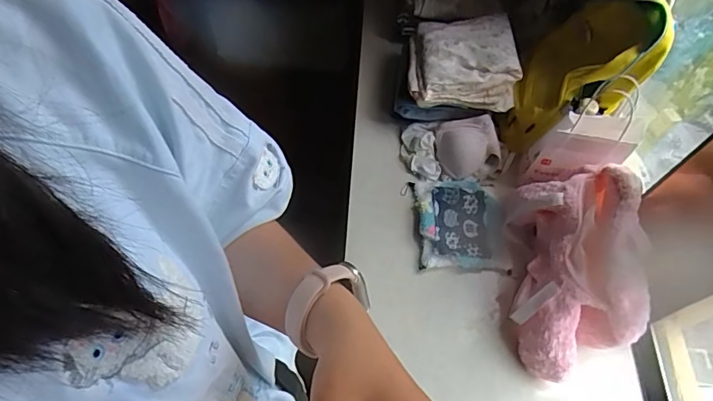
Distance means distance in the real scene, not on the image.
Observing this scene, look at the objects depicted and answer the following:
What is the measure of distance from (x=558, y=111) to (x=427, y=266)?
0.449m

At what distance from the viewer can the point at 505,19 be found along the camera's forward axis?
1.195m

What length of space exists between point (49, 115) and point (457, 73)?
1.001 metres

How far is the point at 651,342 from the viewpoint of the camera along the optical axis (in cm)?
96.6

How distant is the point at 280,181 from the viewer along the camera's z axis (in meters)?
0.391

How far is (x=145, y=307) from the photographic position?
8.59 inches

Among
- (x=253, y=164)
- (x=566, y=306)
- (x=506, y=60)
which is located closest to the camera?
(x=253, y=164)

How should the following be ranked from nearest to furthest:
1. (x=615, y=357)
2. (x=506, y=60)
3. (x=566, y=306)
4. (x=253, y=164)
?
(x=253, y=164) → (x=566, y=306) → (x=615, y=357) → (x=506, y=60)

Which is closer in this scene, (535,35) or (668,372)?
(668,372)

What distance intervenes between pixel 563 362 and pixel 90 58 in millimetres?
896

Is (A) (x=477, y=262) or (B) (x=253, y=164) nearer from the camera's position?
(B) (x=253, y=164)

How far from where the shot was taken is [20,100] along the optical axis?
185mm

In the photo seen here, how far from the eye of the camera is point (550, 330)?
87.6 cm

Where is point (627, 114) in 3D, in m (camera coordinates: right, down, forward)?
(0.575, -0.183, 1.011)

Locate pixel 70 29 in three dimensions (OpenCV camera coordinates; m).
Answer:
(-0.117, -0.070, 0.196)

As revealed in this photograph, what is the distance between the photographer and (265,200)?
1.210 feet

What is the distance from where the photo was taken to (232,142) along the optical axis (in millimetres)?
346

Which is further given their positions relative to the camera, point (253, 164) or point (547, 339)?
point (547, 339)

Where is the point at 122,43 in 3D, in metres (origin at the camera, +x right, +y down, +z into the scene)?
(-0.115, -0.077, 0.234)

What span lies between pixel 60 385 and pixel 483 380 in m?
0.840

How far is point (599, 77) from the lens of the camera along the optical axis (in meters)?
0.979

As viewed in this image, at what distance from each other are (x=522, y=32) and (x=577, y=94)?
0.543 m

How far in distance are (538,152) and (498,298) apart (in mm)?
348
